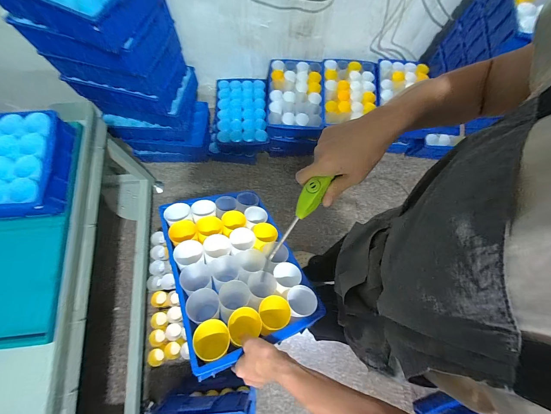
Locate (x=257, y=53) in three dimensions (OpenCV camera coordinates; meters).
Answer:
(-0.091, -0.771, 1.219)

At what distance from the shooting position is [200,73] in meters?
1.284

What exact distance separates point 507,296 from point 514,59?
1.062 feet

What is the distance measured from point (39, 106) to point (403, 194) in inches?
81.33

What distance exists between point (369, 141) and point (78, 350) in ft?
2.951

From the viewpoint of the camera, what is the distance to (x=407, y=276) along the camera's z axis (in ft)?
0.799

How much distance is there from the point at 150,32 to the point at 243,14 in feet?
1.460

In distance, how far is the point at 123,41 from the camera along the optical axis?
0.696m

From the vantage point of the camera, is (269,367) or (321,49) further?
(321,49)

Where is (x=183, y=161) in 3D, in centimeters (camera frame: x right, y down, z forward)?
(-53.3, -26.5, 140.6)

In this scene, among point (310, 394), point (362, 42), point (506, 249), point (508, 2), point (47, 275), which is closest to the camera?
point (506, 249)

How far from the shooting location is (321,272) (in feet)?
4.036

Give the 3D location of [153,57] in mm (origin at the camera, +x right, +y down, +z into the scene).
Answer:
(-414, -507, 826)

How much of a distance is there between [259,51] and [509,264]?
1347 millimetres

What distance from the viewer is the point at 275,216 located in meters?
1.345

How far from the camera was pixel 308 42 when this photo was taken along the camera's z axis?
46.71 inches

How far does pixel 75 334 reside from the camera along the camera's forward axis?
676 mm

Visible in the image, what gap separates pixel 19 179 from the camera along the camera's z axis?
2.024 feet

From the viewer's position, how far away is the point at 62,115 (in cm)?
79.3

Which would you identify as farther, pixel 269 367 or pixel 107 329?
pixel 107 329

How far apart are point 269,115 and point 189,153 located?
1.621 ft

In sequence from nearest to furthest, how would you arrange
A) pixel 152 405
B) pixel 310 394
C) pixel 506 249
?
1. pixel 506 249
2. pixel 310 394
3. pixel 152 405

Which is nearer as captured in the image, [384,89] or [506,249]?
[506,249]
